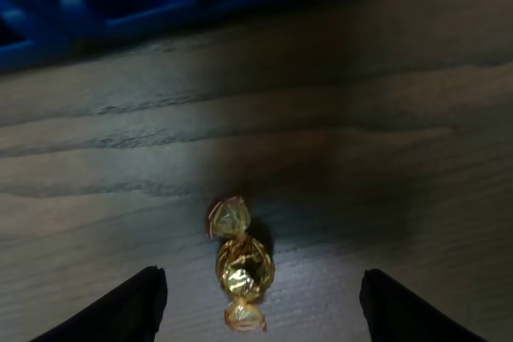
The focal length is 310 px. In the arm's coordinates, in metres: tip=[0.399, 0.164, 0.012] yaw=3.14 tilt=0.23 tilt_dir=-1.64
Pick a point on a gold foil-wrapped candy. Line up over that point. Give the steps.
Gold foil-wrapped candy: pixel (241, 274)
Going straight down, the gripper lands at: (267, 240)
Offset right in the picture ≈ -0.009 m
Offset up in the picture ≈ -0.010 m
Picture right, in the arm's axes = (cos(yaw), sin(yaw)) = (cos(3.14), sin(3.14)) = (-1.000, 0.002)
Picture up, in the arm's axes = (-sin(yaw), cos(yaw)) = (-0.002, -1.000)
Move = offset right × picture right + offset up × picture up = -0.009 × (-1.000, 0.002) + (-0.010) × (-0.002, -1.000) = (0.009, 0.010) m
Target = tip + move = (0.399, 0.164) + (0.009, 0.010) = (0.408, 0.174) m
Length of the move = √(0.009² + 0.010²) = 0.013 m
Lined up before the move (within 0.02 m)? 0.013 < 0.02, so yes
